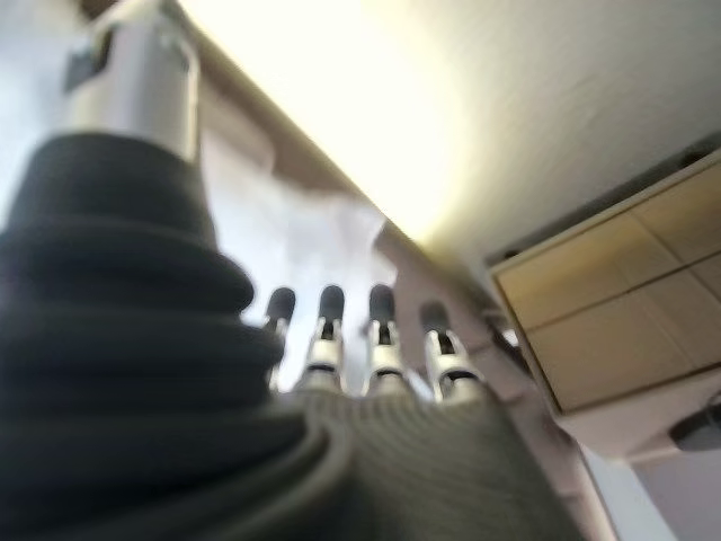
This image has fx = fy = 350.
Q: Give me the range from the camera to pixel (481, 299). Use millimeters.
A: 617 mm
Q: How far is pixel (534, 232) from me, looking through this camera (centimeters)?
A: 59 cm
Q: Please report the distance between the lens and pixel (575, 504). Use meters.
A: 0.61 m
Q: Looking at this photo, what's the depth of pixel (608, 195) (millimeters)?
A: 567 mm
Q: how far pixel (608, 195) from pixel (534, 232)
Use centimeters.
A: 12 cm
